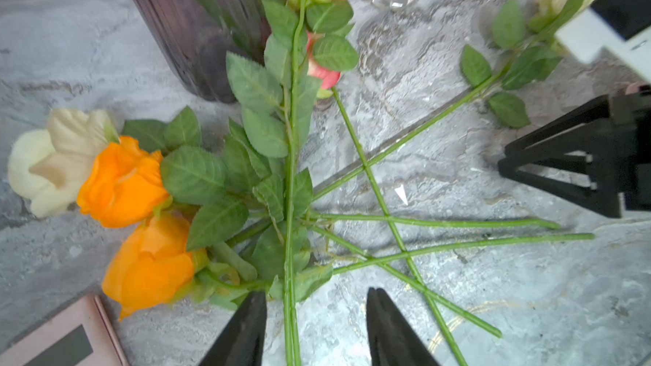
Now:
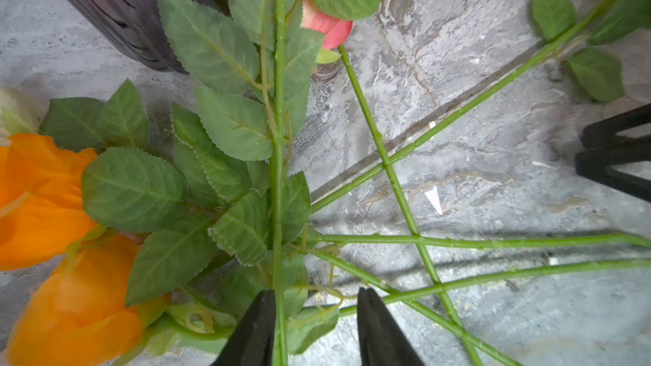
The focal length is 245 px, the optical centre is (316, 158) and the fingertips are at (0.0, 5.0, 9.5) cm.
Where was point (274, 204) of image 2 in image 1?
[288, 188]
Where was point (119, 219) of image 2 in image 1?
[184, 193]
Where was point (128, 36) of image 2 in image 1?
[190, 78]
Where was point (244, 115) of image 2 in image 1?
[270, 128]
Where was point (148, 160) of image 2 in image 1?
[206, 155]
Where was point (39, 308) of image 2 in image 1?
[129, 250]
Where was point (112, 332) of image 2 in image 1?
[175, 269]
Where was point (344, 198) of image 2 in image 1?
[336, 192]
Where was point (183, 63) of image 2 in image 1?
[235, 94]
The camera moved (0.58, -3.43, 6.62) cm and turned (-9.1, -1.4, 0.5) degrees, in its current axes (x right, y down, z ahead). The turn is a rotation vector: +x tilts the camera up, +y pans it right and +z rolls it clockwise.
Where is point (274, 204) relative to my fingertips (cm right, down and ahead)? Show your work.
Same point in image 1: (288, 188)
Lens distortion: small
Without the rotation = (288, 188) rotated by (9.1, 1.4, -0.5) degrees = (294, 149)
Disparity in y = 149 − 204 = -55 px
Pixels from centre = 149 − 158 = -9 px
Depth = (focal length × move down − pixels from centre × move ahead) ÷ disparity = (245 × (-3.43) − (-9) × 6.62) ÷ (-55) = (-840.35 − (-59.58)) ÷ (-55) = -780.77 ÷ (-55) = 14.2 cm
Right of the camera ≈ -2.4 cm
Down from the camera ≈ 2.5 cm
Offset = (right, down, depth) − fingertips = (-2.4, 2.5, 14.2) − (0.0, 5.0, 9.5) = (-2.4, -2.5, 4.7) cm
Would closing now pinch that exact spot? no
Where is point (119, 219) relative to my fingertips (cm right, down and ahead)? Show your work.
Same point in image 1: (184, 193)
Lens distortion: small
Without the rotation = (184, 193) rotated by (9.1, 1.4, -0.5) degrees = (193, 155)
Disparity in x = 193 − 119 = 74 px
Pixels from centre = 193 − 316 = -123 px
Depth = (focal length × move right − pixels from centre × move ahead) ÷ disparity = (245 × 0.58 − (-123) × 6.62) ÷ 74 = (142.1 − (-814.26)) ÷ 74 = 956.36 ÷ 74 = 12.9 cm
Right of the camera ≈ -10.4 cm
Down from the camera ≈ 3.0 cm
Offset = (right, down, depth) − fingertips = (-10.4, 3.0, 12.9) − (0.0, 5.0, 9.5) = (-10.4, -2.0, 3.4) cm
Would closing now pinch that exact spot? no
